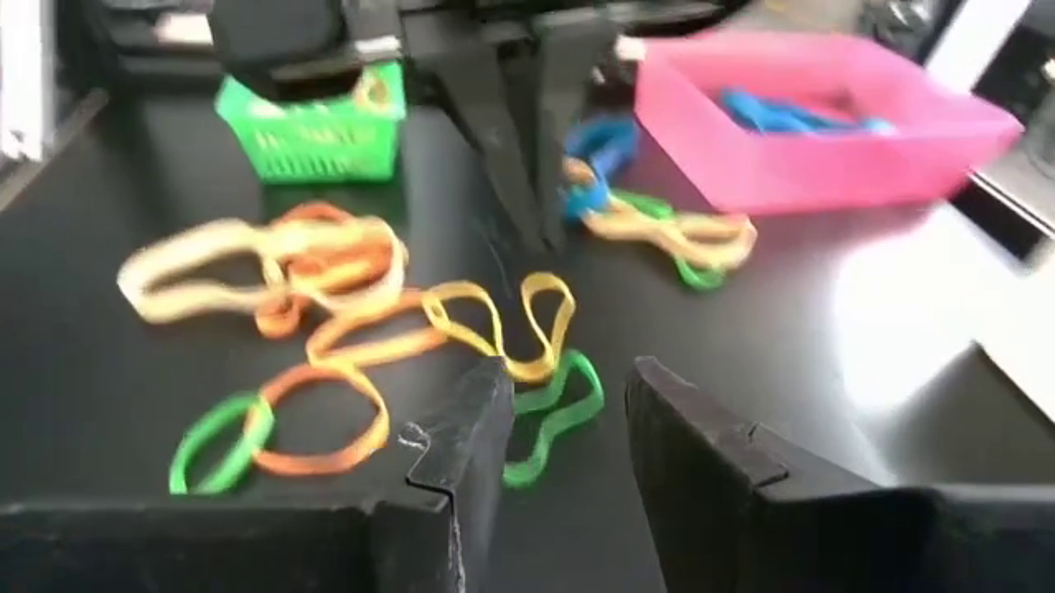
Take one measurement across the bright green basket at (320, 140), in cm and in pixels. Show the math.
Real span ~ 10.5 cm
Opposite edges: (235, 135), (401, 120)
Span in the image = sqrt((401 - 235)**2 + (135 - 120)**2) = 167 px
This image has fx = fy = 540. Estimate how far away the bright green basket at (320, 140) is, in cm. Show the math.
Distance from the camera = focal length * real span / span in the image = 540 * 10.5 / 167 = 34.0 cm
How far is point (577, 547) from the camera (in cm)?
21.4
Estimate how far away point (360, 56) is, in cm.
18.8
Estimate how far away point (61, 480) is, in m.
0.21
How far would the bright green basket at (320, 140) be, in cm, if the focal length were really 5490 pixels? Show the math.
Distance from the camera = focal length * real span / span in the image = 5490 * 10.5 / 167 = 345.2 cm
